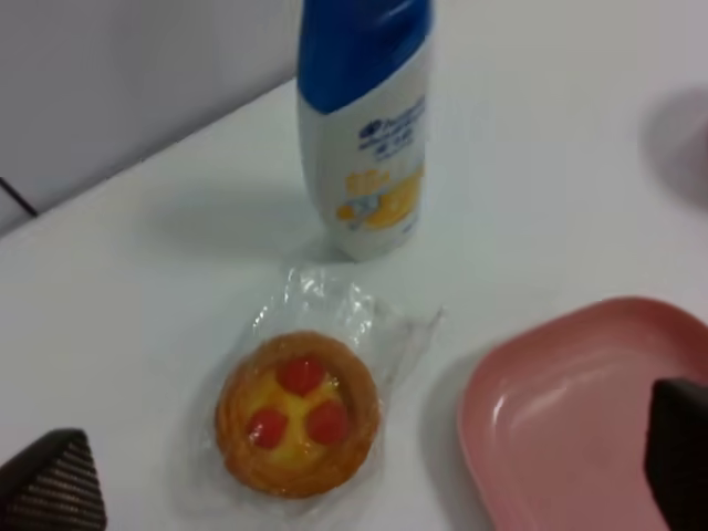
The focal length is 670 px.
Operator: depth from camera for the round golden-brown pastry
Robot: 28.4 cm.
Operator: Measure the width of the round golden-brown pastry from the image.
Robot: 6.7 cm.
